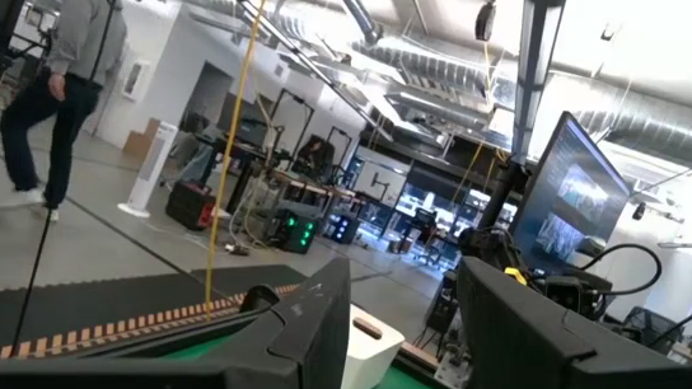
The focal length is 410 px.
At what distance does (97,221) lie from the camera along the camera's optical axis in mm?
3210

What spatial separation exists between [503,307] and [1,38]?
3.119 meters

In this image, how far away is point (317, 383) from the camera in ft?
0.219

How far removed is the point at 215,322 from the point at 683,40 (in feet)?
12.146

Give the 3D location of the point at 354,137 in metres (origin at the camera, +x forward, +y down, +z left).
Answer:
(5.554, -0.751, -0.118)

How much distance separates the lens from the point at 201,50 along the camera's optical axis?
18.801 ft

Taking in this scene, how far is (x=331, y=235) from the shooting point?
5.470 m

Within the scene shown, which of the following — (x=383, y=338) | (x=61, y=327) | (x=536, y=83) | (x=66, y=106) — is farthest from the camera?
(x=536, y=83)

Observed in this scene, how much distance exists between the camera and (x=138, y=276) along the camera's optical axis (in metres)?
2.589

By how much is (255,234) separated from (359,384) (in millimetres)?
4034

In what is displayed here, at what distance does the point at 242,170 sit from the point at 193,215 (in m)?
0.899

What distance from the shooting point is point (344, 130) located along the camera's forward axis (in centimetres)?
554.2

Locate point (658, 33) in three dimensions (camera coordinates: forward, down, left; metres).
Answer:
(2.928, -1.177, -2.282)

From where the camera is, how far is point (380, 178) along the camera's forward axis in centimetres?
546.0

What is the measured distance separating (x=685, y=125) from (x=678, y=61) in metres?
0.581

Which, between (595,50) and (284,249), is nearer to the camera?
(595,50)

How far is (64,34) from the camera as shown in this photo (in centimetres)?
228.7

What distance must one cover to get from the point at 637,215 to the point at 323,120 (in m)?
3.892

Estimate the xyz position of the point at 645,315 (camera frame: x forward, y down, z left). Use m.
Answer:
(3.244, 1.008, -2.490)

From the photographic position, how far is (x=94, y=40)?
238.7cm

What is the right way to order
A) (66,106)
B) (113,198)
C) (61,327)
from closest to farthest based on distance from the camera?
(61,327)
(66,106)
(113,198)

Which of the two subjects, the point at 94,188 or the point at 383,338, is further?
the point at 94,188

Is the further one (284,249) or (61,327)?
(284,249)
